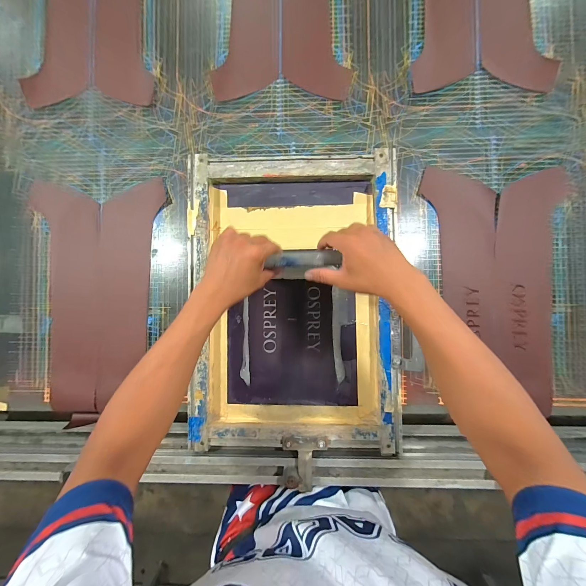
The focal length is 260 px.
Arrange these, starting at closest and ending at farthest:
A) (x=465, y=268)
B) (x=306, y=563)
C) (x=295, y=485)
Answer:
(x=306, y=563) → (x=295, y=485) → (x=465, y=268)

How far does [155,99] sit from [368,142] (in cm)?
45.0

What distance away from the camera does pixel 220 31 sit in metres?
0.550

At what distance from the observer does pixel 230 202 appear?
0.522 meters

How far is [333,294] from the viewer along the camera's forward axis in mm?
503

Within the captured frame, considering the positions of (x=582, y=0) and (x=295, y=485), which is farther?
(x=582, y=0)

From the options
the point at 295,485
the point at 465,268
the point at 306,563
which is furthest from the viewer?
the point at 465,268

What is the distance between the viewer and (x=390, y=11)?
52.9 cm

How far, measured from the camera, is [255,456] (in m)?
0.495

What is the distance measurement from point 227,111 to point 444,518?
1.793 m

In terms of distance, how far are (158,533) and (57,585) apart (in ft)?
5.005

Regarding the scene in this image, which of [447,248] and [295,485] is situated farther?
[447,248]

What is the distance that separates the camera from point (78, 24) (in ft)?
1.870

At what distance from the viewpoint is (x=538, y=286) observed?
48.8cm

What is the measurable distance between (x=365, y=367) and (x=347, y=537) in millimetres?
269

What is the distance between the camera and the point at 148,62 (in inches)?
21.75

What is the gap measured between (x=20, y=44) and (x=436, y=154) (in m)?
0.930

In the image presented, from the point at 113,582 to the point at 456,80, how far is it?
843 millimetres

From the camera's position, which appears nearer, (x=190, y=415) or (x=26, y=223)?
(x=190, y=415)

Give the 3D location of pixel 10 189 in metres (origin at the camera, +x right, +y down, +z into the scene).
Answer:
(-0.600, -0.219, 0.552)

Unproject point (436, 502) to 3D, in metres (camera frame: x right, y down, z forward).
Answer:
(0.689, 1.004, 1.246)

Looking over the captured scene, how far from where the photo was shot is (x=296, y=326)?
1.666 ft

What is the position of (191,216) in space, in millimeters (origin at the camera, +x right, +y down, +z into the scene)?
(-194, -147, 500)
